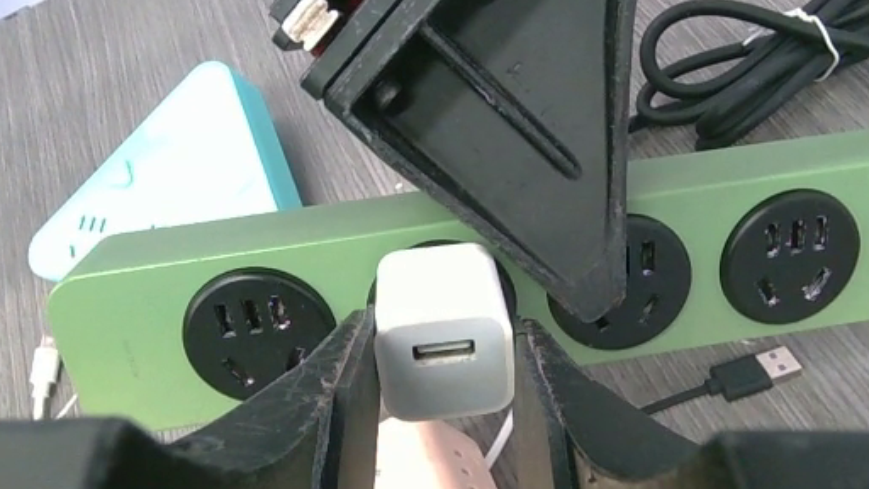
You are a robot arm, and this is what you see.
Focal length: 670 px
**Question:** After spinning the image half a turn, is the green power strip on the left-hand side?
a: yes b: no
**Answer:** b

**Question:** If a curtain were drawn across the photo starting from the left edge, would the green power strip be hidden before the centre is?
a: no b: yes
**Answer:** b

